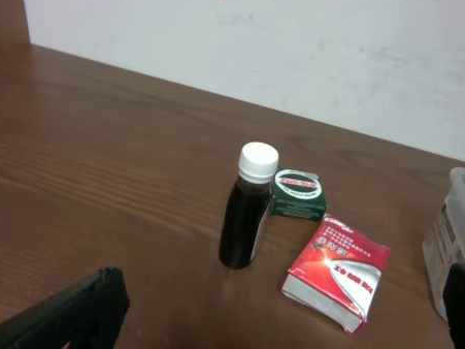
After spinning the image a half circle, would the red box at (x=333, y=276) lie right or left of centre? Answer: Left
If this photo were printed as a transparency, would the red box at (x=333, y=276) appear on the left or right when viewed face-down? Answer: Left
